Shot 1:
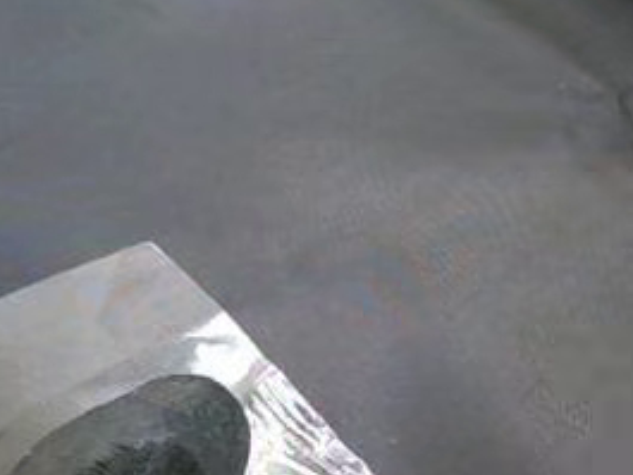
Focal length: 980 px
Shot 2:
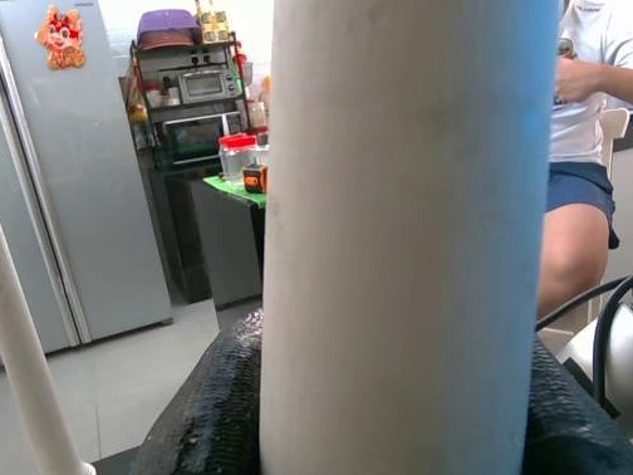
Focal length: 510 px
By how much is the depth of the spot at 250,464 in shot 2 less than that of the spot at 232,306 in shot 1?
10.8 cm
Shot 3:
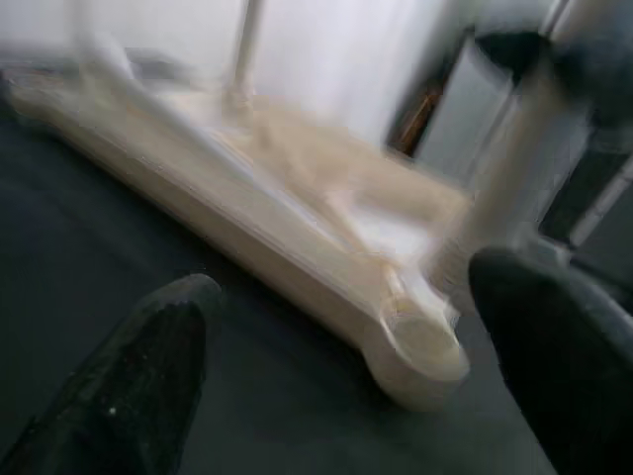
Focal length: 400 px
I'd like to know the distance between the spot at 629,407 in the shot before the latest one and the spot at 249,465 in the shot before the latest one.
28.1 cm
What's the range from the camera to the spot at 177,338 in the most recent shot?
7.3 cm
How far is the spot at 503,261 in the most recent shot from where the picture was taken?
9.0 cm
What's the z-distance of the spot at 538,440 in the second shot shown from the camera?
6.0 cm
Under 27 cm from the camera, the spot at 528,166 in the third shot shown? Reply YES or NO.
YES
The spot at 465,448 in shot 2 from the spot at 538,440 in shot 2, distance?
1.2 cm
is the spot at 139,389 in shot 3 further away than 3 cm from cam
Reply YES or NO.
YES
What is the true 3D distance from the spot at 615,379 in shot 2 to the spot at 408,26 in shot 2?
28.2 cm
